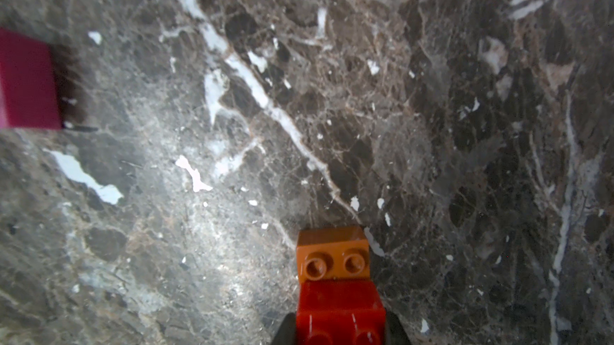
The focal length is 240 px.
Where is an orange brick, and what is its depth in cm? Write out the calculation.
Location: (333, 251)
Edges: (296, 255), (368, 252)
Size in pixels = √((368 - 296)² + (255 - 252)²) = 72 px
True size ≈ 3.1 cm
Depth = focal length · true size / size in pixels = 240 · 3.1 / 72 = 10.3 cm
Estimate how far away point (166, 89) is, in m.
0.102
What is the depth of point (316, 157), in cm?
11.4
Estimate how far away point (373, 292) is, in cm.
9.3
